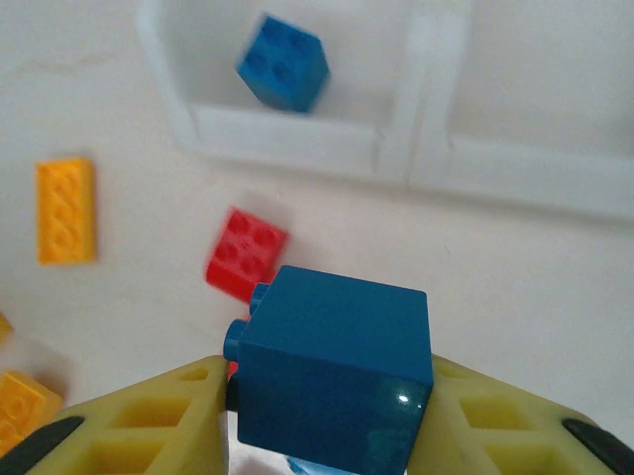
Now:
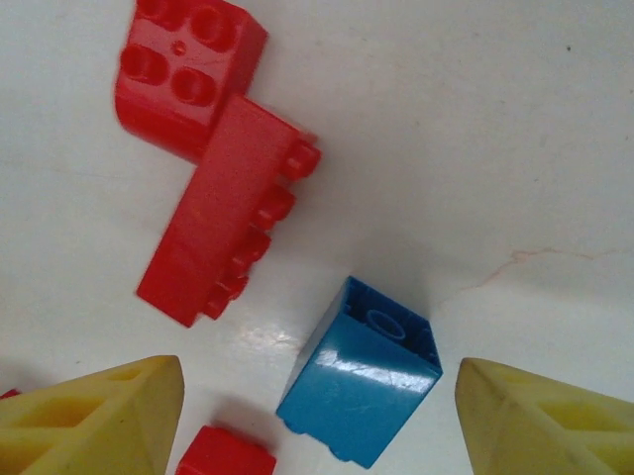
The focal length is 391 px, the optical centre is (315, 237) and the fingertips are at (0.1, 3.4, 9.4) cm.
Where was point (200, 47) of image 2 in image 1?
[255, 246]
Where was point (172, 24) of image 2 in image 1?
[242, 234]
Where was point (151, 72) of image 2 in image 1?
[229, 257]
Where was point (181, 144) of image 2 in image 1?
[239, 293]
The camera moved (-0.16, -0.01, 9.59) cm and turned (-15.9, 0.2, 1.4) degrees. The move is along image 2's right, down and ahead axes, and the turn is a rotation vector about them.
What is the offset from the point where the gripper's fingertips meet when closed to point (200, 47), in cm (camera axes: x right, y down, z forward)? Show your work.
Same point in image 1: (255, 246)
Lens distortion: small
Without the rotation = (255, 246) rotated by (15.9, -0.2, -1.4) degrees = (251, 137)
Parallax in y = 137 - 47 = 90 px
Pixels from centre = 137 - 237 = -100 px
Depth = (focal length × move down - pixels from centre × move ahead) / parallax = (391 × (-0.01) - (-100) × 9.59) / 90 = (-3.91 - (-959)) / 90 = 955.09 / 90 = 10.6 cm
Right of the camera = (x - centre x) × depth / focal length = (200 - 315) × 10.6 / 391 = -3.1 cm
Down from the camera = (y - centre y) × depth / focal length = (47 - 237) × 10.6 / 391 = -5.2 cm
From the fingertips = (right, down, depth) - fingertips = (-3.1, -5.2, 10.6) - (0.1, 3.4, 9.4) = (-3.2, -8.6, 1.2) cm
Between the fingers? no
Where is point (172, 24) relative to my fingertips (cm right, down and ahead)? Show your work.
Same point in image 1: (242, 234)
Lens distortion: small
Without the rotation = (242, 234) rotated by (15.9, -0.2, -1.4) degrees = (236, 124)
Parallax in y = 124 - 24 = 100 px
Pixels from centre = 124 - 237 = -113 px
Depth = (focal length × move down - pixels from centre × move ahead) / parallax = (391 × (-0.01) - (-113) × 9.59) / 100 = (-3.91 - (-1083.67)) / 100 = 1079.76 / 100 = 10.8 cm
Right of the camera = (x - centre x) × depth / focal length = (172 - 315) × 10.8 / 391 = -3.9 cm
Down from the camera = (y - centre y) × depth / focal length = (24 - 237) × 10.8 / 391 = -5.9 cm
From the fingertips = (right, down, depth) - fingertips = (-3.9, -5.9, 10.8) - (0.1, 3.4, 9.4) = (-4.0, -9.3, 1.4) cm
Between the fingers? no
